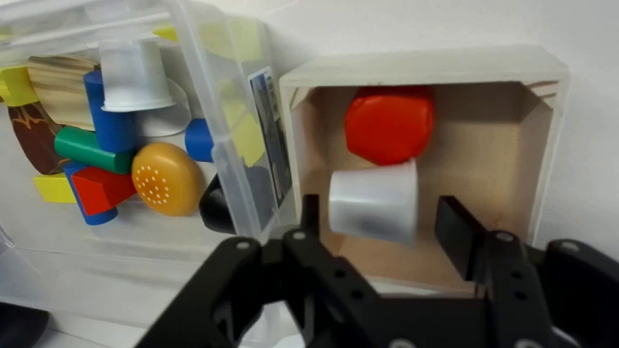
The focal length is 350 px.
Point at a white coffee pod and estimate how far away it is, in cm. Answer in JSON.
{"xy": [372, 203], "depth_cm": 19.9}
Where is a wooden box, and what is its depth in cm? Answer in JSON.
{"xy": [420, 65], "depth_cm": 18.7}
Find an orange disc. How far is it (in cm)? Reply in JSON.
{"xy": [168, 178], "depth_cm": 29.8}
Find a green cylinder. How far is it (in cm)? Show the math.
Pixel: (92, 148)
Opposite edges: (55, 137), (131, 162)
Apparent span = √((131 − 55)² + (162 − 137)²) = 80 px
Physical span ≈ 6.7 cm
Depth = focal length × physical span / apparent span = 350 × 6.7 / 80 = 29.3 cm
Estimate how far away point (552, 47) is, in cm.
19.5
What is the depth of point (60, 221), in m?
0.424
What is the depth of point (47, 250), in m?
0.467
